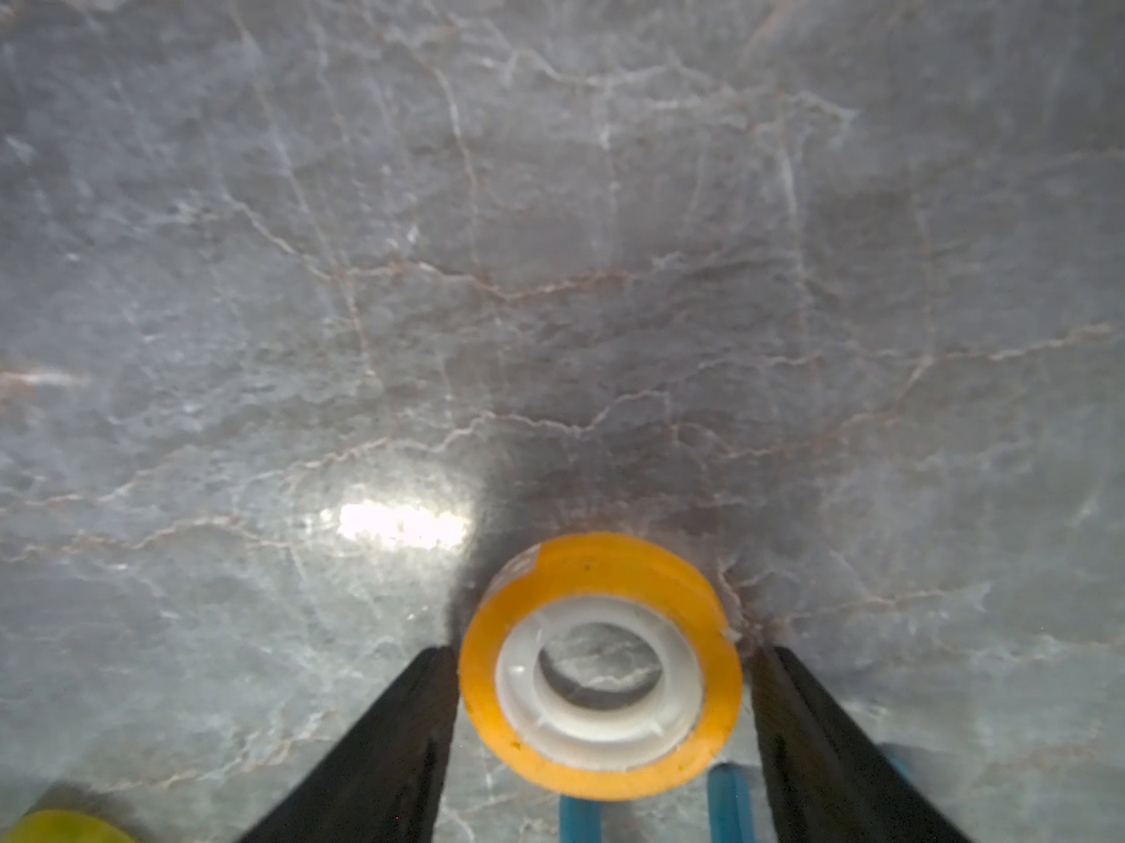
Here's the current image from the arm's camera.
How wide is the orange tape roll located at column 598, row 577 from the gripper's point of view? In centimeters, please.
~5.3 centimeters
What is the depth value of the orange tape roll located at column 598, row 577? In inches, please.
~3.3 inches
